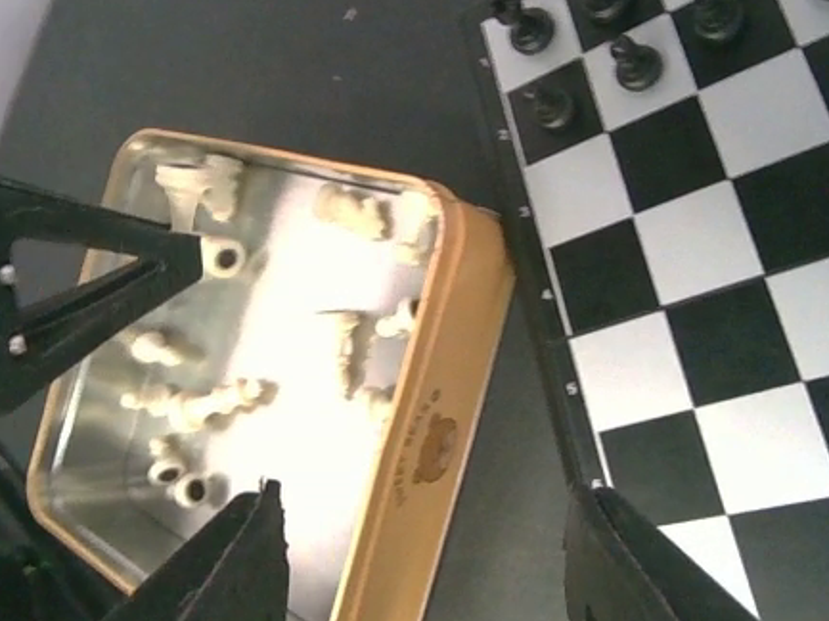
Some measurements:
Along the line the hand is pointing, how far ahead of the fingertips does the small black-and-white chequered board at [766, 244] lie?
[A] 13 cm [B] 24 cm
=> A
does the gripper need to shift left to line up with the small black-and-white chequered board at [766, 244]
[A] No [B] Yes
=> A
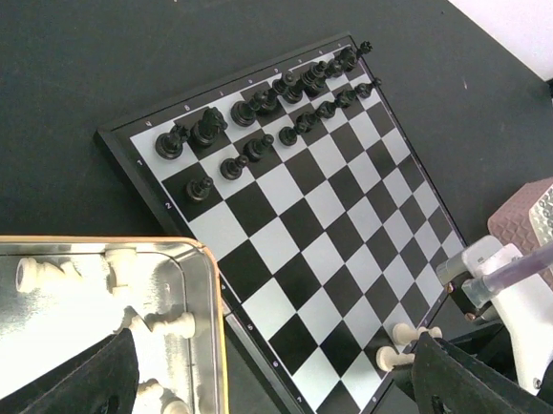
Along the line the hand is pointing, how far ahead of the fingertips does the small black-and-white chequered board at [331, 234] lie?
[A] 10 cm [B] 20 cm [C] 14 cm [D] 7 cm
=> B
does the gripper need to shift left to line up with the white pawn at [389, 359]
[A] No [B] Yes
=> A
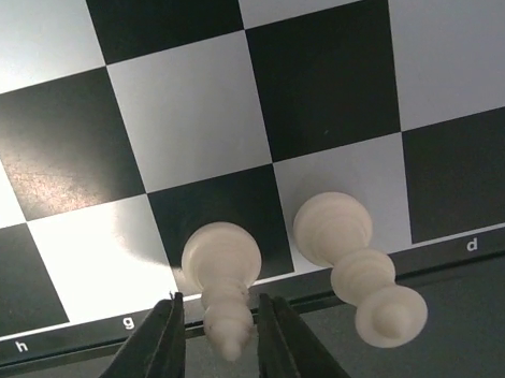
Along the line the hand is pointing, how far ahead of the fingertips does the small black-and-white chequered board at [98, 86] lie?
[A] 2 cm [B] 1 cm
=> A
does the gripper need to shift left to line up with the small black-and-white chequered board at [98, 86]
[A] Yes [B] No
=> A
